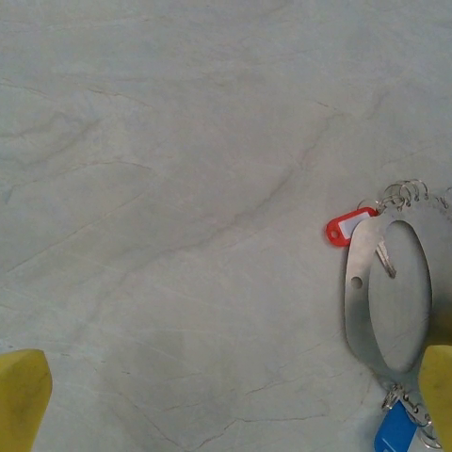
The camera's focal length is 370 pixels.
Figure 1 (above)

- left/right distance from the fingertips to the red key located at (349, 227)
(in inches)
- Right by 4 inches.
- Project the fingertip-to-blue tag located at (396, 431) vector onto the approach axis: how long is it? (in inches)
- 4 inches.
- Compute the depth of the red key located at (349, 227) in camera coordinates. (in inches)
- 11 inches.
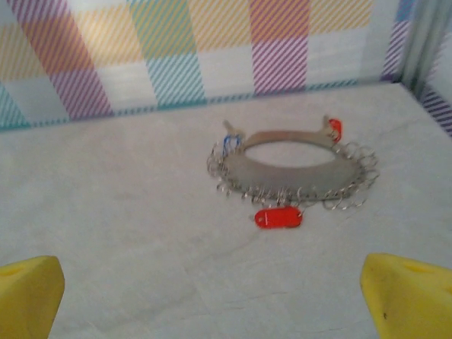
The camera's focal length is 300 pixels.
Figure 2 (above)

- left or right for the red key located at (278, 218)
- Right.
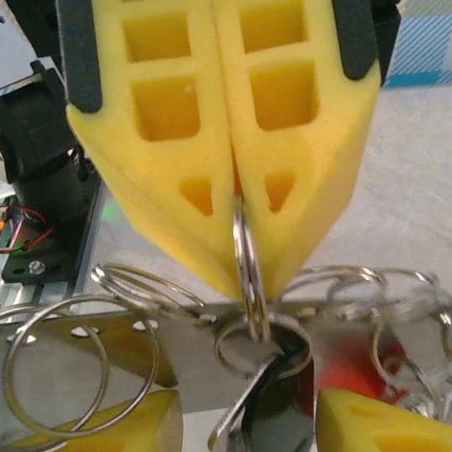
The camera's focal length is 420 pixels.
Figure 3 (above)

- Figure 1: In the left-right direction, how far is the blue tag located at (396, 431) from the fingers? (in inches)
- Right by 4 inches.
